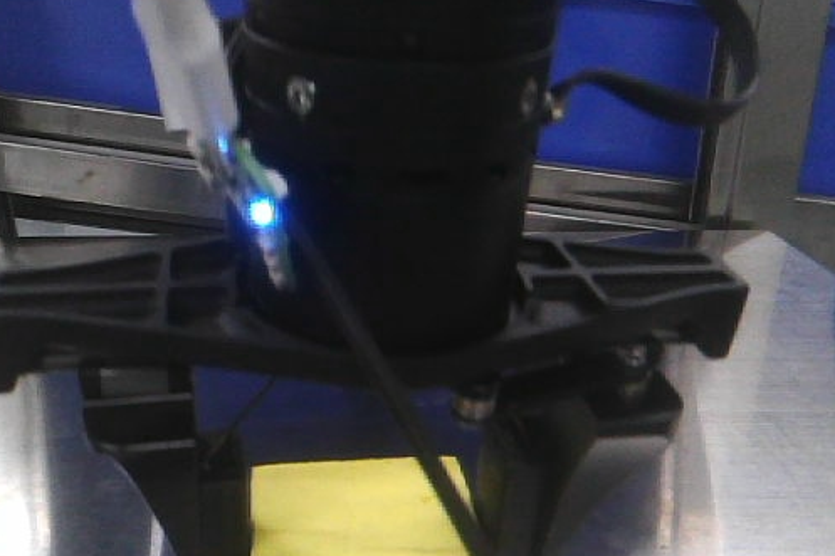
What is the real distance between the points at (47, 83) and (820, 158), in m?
0.674
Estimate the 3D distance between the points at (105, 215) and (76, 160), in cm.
8.9
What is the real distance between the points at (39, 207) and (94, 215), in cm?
5.3
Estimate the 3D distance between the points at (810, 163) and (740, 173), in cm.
13.1
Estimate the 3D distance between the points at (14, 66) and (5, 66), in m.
0.008
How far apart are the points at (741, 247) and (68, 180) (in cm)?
53.7
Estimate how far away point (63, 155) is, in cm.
65.6
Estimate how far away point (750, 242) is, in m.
0.653
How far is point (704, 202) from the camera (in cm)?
66.1
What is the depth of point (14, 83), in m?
0.709
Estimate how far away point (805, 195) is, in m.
0.717
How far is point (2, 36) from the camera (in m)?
0.695
